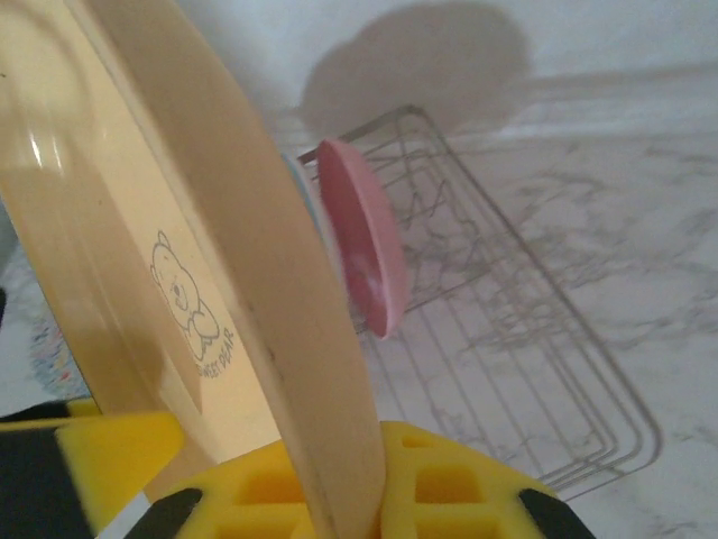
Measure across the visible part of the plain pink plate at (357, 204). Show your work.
Real size ≈ 16.5 cm
Edge pixels: (338, 140), (393, 329)
Size in pixels = √((393 − 338)² + (329 − 140)²) = 197 px
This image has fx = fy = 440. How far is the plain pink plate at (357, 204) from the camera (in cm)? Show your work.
Depth = focal length × real size ÷ size in pixels = 440 × 16.5 ÷ 197 = 36.9 cm
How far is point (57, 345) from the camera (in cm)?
58.7
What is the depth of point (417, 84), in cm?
49.3
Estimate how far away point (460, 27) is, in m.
0.427
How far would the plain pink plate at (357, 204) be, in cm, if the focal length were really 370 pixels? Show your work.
Depth = focal length × real size ÷ size in pixels = 370 × 16.5 ÷ 197 = 31.0 cm
